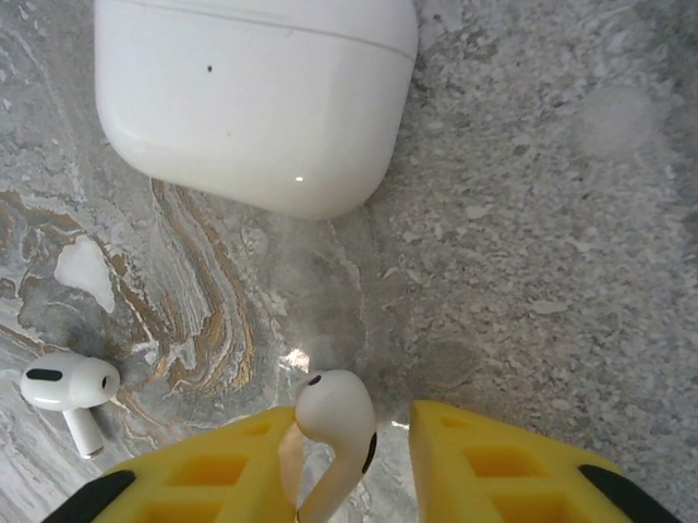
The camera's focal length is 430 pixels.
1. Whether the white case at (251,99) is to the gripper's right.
No.
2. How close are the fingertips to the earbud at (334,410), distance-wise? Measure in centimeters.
About 1.4 centimeters.
